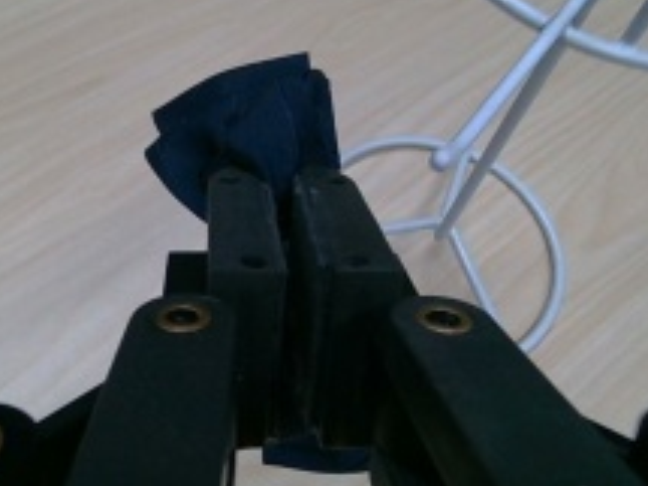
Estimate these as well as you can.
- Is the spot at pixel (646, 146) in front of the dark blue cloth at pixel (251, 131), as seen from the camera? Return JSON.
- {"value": false}
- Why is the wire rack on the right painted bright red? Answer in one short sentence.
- The wire rack isn't red; it is white.
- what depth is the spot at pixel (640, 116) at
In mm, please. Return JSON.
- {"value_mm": 427}
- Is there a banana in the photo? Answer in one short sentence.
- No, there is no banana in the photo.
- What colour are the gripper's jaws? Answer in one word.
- Black
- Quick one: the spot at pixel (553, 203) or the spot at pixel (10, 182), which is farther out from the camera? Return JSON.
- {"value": "spot at pixel (553, 203)"}
